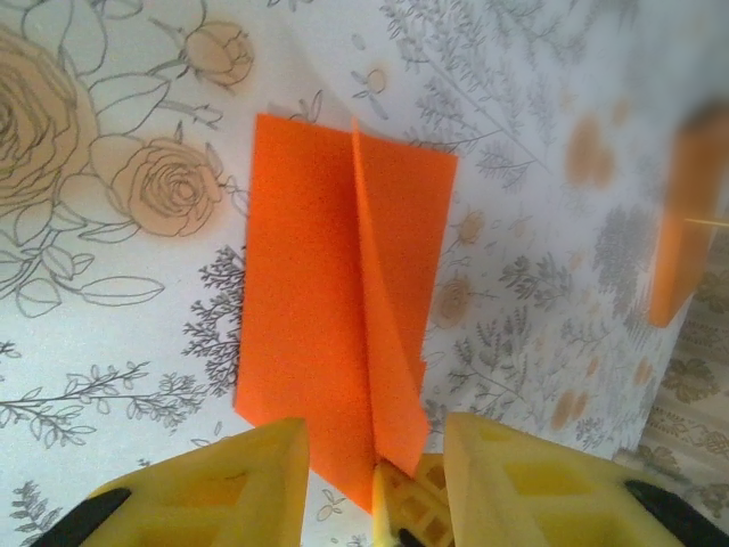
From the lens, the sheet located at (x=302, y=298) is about 159mm away.
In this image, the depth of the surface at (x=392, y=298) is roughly 191mm.
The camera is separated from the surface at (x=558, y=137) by 257mm.
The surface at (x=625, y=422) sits 544mm from the camera.
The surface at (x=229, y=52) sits 123mm from the camera.
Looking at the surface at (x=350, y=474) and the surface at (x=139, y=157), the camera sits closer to the surface at (x=139, y=157).
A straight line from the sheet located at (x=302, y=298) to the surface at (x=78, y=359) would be 70mm long.
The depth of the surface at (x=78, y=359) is 117mm.
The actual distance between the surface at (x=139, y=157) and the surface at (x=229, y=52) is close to 39mm.
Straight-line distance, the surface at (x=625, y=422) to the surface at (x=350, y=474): 480mm.
